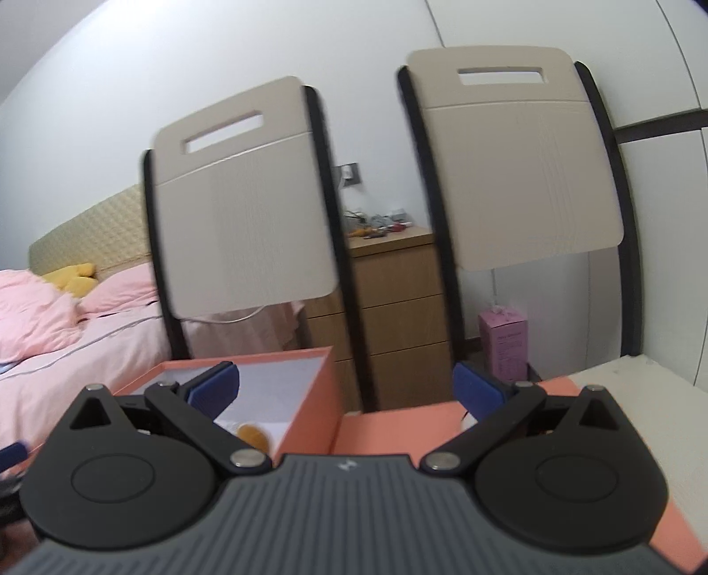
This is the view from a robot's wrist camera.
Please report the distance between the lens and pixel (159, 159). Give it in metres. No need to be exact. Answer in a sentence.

The depth of pixel (159, 159) is 0.47 metres.

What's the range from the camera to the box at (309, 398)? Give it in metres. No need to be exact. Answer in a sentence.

The estimated depth of the box at (309, 398) from the camera is 0.30 metres.

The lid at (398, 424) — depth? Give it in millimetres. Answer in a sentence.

The distance from the camera to the lid at (398, 424) is 358 millimetres.

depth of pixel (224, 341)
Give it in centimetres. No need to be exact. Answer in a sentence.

In camera coordinates, pixel (224, 341) has a depth of 69 centimetres.

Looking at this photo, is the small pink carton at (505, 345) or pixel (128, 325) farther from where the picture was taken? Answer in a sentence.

Of the small pink carton at (505, 345) and pixel (128, 325), the one farther from the camera is the small pink carton at (505, 345).

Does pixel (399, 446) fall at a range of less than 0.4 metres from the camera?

Yes.

